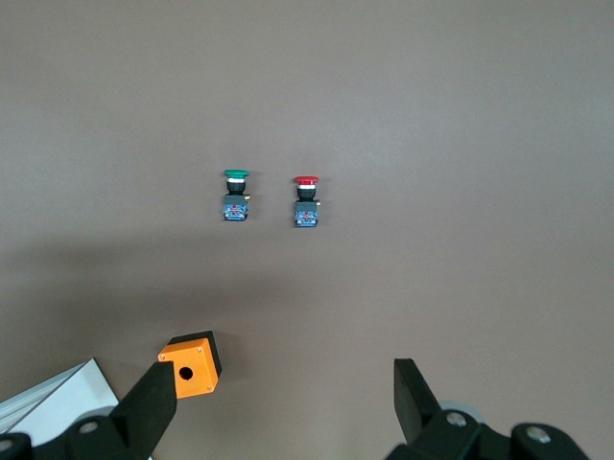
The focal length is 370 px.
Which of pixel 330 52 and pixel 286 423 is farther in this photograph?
pixel 286 423

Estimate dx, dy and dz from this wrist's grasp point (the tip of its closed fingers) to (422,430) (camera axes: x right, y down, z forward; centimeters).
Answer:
(4.4, -0.1, -5.5)

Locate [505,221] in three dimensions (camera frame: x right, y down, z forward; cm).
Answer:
(32.1, -1.6, 60.5)

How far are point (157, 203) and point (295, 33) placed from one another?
34.2 cm

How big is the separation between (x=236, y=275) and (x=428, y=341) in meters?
0.345

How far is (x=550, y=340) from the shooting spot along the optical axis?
2.085 ft

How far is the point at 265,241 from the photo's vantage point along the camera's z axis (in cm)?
60.8

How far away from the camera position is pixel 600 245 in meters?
0.611

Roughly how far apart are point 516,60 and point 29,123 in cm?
76.6

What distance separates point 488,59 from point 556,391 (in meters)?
0.577

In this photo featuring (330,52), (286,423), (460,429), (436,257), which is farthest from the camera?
(286,423)

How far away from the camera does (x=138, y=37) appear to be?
559 mm

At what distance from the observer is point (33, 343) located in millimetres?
629

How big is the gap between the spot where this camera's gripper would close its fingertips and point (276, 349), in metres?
0.494

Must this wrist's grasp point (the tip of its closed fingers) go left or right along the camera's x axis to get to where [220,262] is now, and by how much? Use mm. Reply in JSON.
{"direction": "left", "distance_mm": 136}

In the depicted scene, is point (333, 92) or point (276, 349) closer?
point (333, 92)

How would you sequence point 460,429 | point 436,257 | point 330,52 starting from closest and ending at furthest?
point 460,429 → point 330,52 → point 436,257

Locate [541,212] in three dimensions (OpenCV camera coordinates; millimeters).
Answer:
(380, -31, 603)

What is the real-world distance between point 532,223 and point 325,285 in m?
0.356

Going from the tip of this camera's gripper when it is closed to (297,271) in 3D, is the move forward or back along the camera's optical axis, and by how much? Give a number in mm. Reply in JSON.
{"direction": "forward", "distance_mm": 452}

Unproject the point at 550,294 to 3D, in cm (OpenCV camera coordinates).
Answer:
(40.8, 10.7, 62.3)

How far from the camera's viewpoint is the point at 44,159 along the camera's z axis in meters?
0.586

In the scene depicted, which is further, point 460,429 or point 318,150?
point 318,150

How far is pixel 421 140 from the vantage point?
585 millimetres

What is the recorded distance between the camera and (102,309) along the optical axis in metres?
0.622

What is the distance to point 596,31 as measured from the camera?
0.561 meters

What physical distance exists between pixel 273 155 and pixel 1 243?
1.548 ft
